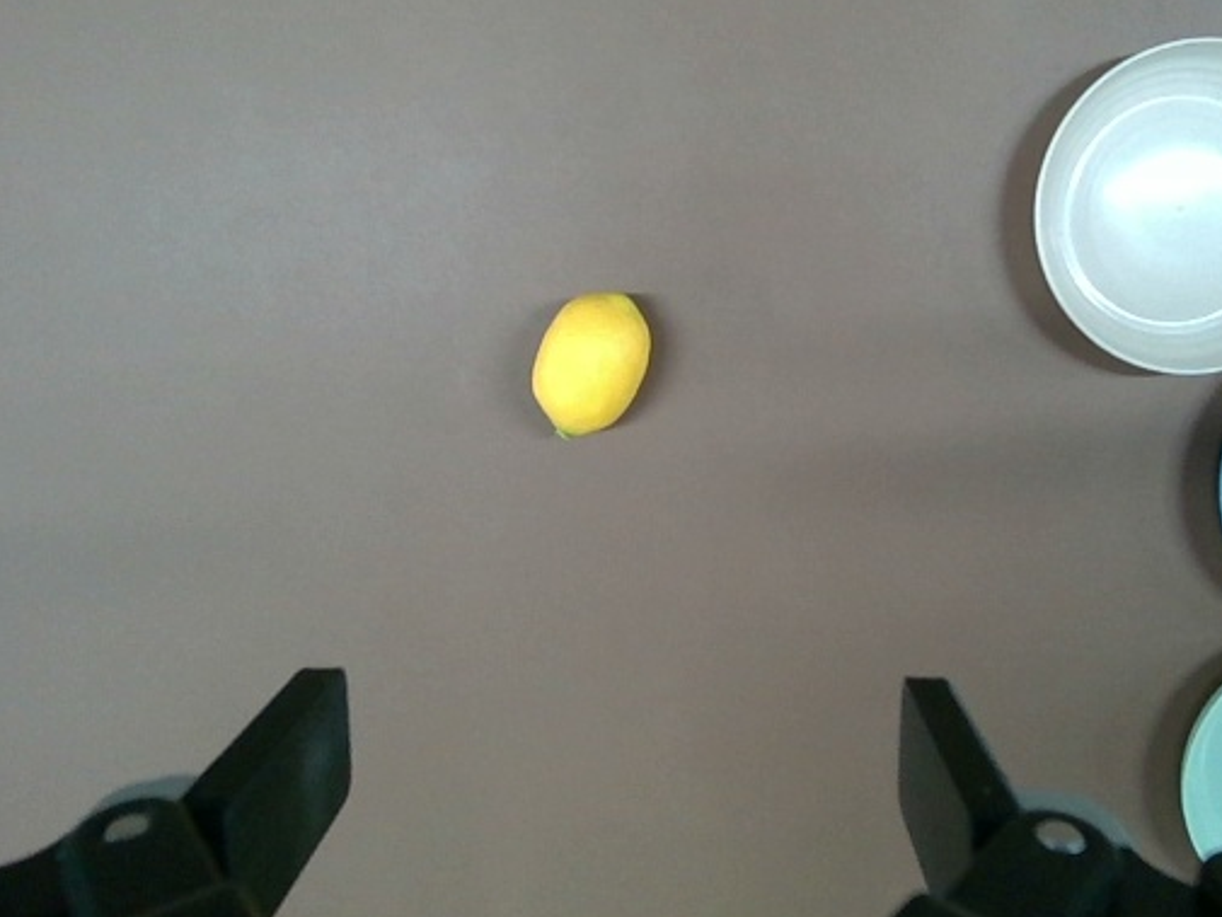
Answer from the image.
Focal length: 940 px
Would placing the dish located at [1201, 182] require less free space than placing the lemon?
no
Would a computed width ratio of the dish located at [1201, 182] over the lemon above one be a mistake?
no
